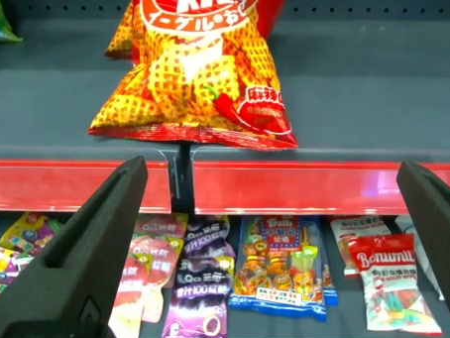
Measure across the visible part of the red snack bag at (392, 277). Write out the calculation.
True size: about 17.3 cm
Edge pixels: (383, 236), (404, 330)
Size in pixels = sqrt((404 - 383)^2 + (330 - 236)^2) = 96 px
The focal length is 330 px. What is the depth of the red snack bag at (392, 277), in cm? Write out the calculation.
Depth = focal length * true size / size in pixels = 330 * 17.3 / 96 = 59.5 cm
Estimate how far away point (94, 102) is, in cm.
28.0
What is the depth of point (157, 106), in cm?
21.1
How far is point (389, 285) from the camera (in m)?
0.60
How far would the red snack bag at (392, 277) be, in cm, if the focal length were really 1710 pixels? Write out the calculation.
Depth = focal length * true size / size in pixels = 1710 * 17.3 / 96 = 308.2 cm
